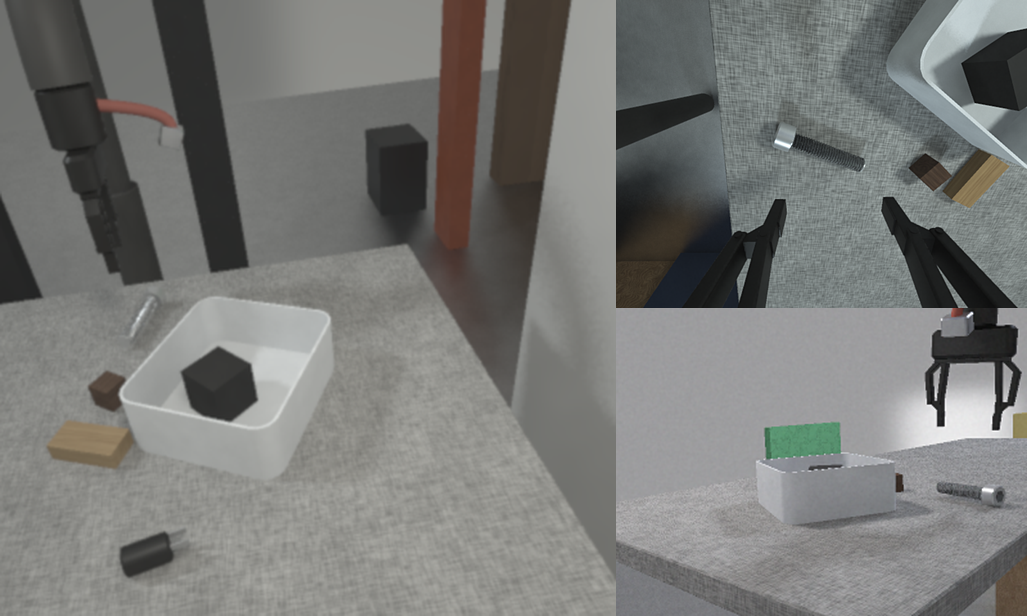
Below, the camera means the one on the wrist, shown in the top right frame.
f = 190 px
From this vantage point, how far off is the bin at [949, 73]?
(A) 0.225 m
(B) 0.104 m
(A) 0.225 m

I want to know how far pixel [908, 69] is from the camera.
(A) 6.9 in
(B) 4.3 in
(A) 6.9 in

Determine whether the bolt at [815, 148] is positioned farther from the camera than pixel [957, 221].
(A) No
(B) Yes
(A) No

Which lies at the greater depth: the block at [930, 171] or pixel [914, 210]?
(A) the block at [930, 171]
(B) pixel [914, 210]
(B) pixel [914, 210]

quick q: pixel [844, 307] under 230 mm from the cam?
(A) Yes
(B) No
(B) No

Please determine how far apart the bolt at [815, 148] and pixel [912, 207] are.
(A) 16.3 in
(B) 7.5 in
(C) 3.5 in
(B) 7.5 in

